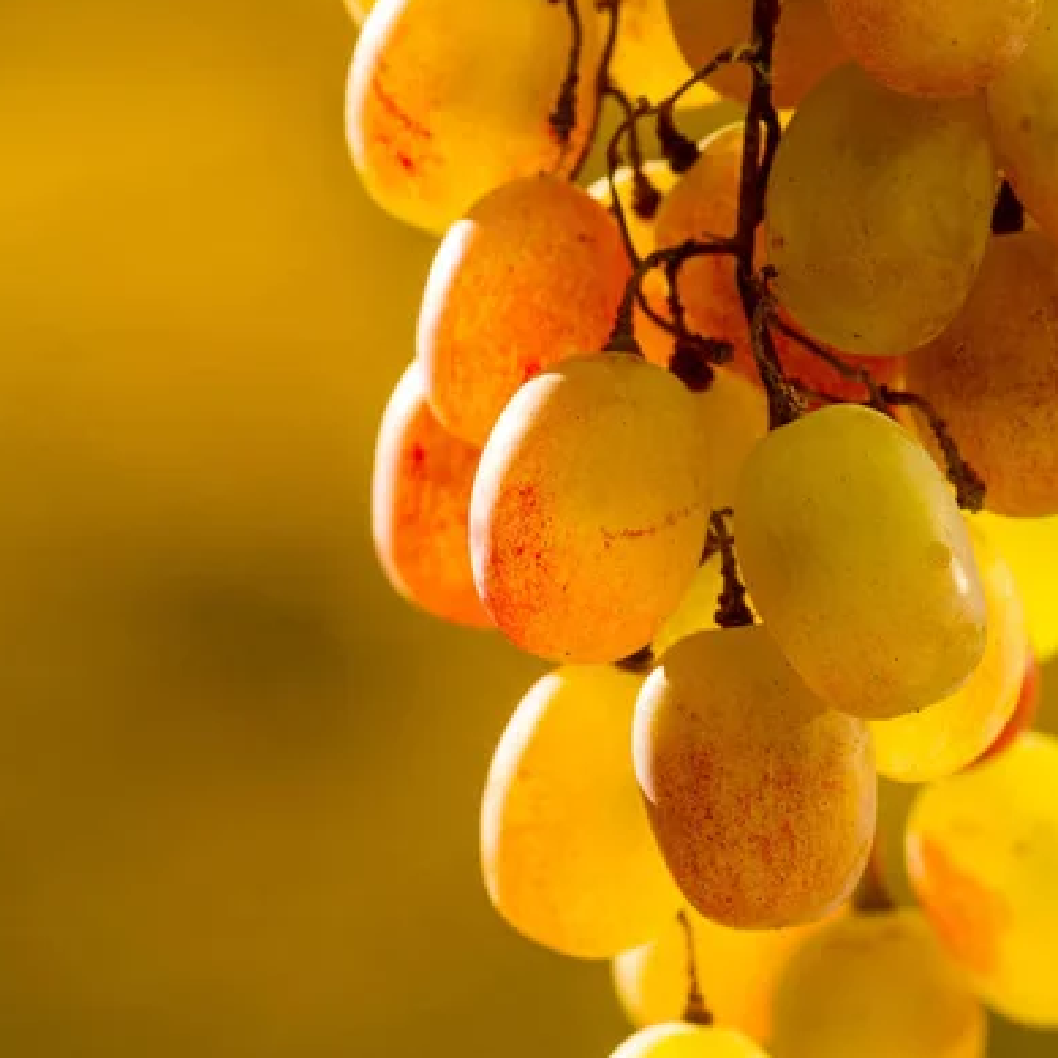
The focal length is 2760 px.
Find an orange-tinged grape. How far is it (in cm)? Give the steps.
Pixel: (591, 507)
Opposite edges: (553, 656), (629, 354)
Apparent size = √((629 − 553)² + (656 − 354)²) = 311 px
Actual size ≈ 2.2 cm
Distance = focal length × actual size / apparent size = 2760 × 2.2 / 311 = 19.5 cm
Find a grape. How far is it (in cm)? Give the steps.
Pixel: (860, 561)
Opposite edges: (800, 420), (920, 708)
Apparent size = √((920 − 800)² + (708 − 420)²) = 312 px
Actual size ≈ 2.1 cm
Distance = focal length × actual size / apparent size = 2760 × 2.1 / 312 = 18.6 cm
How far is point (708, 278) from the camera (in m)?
0.22
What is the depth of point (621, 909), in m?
0.22
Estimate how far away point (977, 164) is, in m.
0.20
